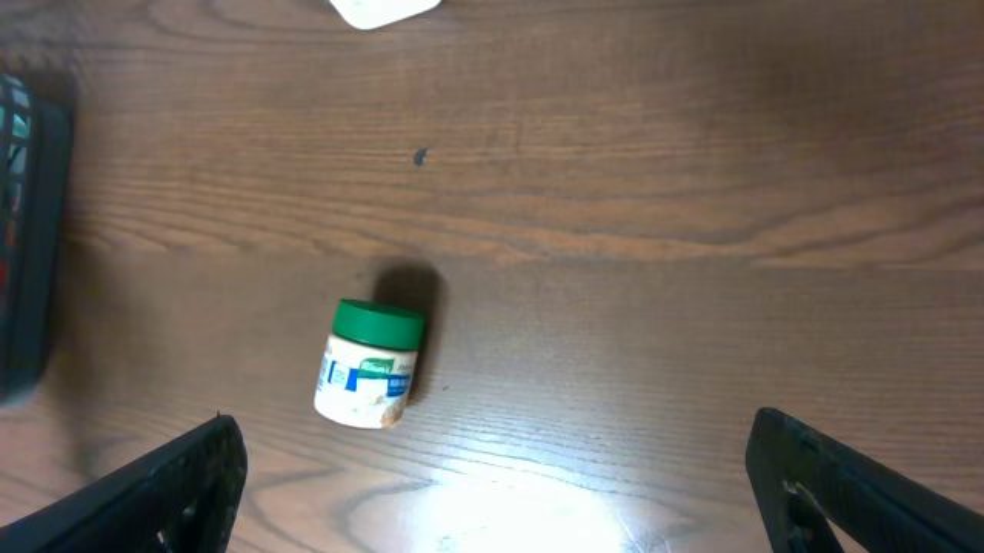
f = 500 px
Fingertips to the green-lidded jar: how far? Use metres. 0.267
